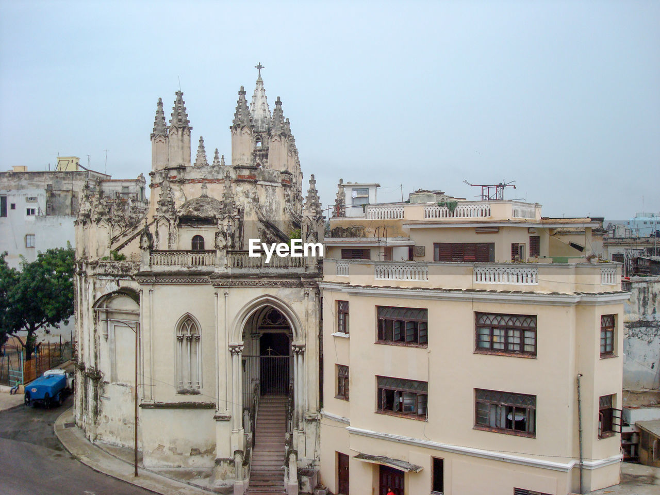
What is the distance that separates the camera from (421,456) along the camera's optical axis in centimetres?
2084

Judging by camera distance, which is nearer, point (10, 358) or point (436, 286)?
point (436, 286)

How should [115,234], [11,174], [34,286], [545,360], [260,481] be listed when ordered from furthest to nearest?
[11,174]
[34,286]
[115,234]
[260,481]
[545,360]

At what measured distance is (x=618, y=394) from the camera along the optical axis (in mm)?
19234

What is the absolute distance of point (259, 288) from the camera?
25188mm

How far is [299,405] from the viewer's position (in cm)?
2514

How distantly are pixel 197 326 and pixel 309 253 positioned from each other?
6512 millimetres

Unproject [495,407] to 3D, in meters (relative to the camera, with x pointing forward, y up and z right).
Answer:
(19.69, -5.15, 5.35)

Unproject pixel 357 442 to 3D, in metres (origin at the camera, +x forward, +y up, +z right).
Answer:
(22.45, -7.18, 1.00)

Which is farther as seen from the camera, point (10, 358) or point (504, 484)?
point (10, 358)

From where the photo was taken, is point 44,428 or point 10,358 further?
point 10,358

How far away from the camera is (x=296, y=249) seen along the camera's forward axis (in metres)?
26.0

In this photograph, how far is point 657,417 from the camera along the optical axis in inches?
962

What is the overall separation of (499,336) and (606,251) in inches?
734

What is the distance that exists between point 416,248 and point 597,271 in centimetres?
776

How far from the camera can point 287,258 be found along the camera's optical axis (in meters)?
25.4

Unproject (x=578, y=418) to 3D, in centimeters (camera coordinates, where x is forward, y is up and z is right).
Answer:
(1855, -521, 756)

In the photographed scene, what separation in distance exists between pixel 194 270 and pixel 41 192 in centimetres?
3710

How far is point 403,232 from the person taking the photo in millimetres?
25391

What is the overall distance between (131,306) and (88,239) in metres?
5.63

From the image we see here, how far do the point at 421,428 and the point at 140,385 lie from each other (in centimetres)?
1469

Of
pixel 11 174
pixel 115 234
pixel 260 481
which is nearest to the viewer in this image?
pixel 260 481

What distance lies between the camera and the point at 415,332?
70.1 feet
